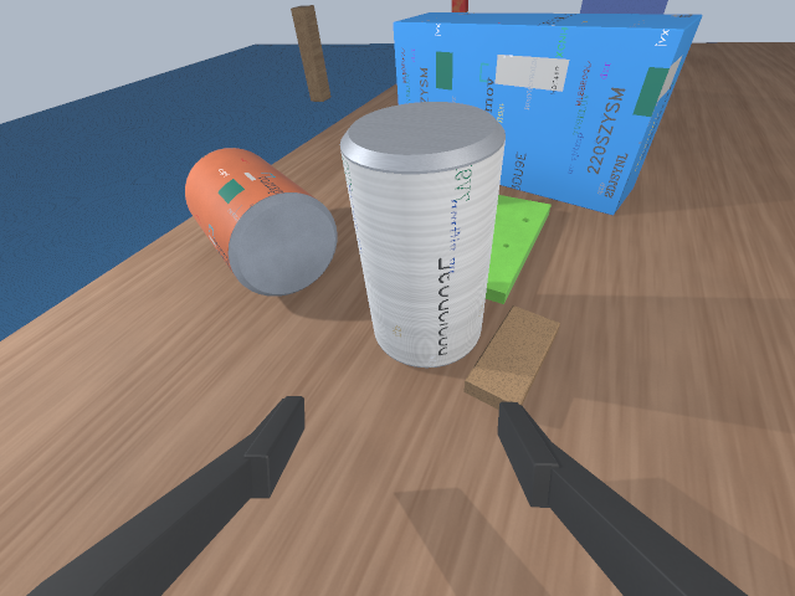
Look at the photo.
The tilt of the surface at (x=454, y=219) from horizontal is 90 deg.
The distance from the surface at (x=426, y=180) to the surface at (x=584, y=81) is 0.22 m.
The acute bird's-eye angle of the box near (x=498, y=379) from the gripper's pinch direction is 57 deg.
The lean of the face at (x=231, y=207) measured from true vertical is 57 deg.
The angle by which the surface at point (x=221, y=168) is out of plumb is 78 deg.
